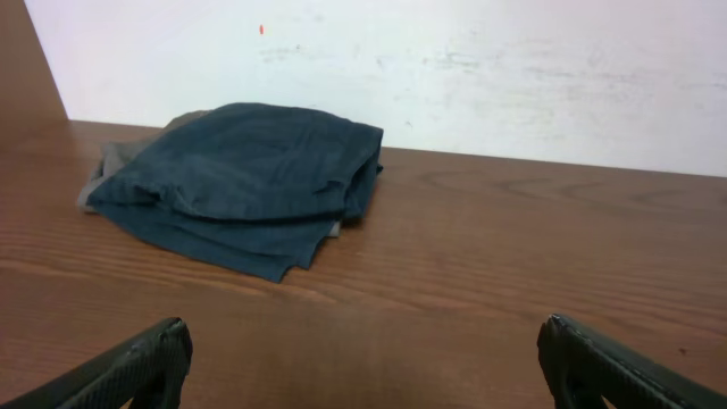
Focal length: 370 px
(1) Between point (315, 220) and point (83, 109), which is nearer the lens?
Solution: point (315, 220)
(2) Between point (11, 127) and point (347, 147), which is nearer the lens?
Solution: point (347, 147)
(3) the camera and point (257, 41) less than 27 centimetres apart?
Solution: No.
